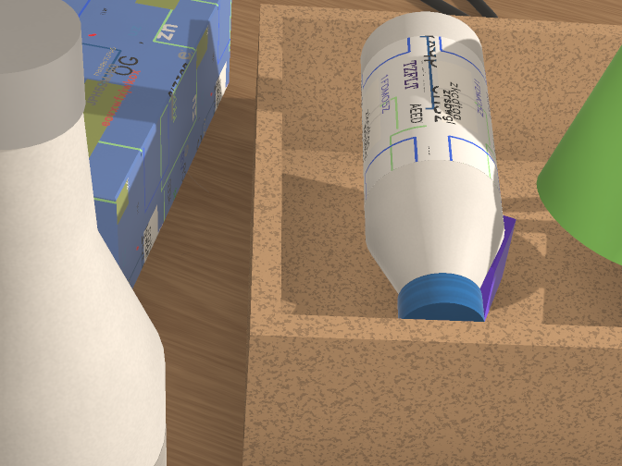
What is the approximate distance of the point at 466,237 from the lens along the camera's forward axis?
433mm

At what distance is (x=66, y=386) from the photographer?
0.872 ft

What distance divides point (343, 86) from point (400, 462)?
19.3 cm

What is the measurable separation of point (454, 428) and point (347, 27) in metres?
0.197

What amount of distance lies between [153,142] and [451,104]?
121 millimetres

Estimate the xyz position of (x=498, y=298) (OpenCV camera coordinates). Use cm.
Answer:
(7.9, 2.7, 51.6)

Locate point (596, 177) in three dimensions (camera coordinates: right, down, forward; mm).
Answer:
(108, -21, 465)

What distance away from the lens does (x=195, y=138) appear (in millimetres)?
572

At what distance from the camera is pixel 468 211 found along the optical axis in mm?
435

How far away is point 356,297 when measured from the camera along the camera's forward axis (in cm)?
51.1

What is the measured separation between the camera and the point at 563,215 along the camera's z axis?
47.9 cm

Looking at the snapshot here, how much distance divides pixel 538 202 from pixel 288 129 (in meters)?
0.120

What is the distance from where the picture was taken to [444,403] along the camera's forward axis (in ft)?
1.362

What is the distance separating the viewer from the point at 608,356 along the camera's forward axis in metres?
0.401

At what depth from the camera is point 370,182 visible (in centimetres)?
45.8

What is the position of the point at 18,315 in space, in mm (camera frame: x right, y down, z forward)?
(-60, 17, 256)

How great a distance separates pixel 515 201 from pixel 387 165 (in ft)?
0.430
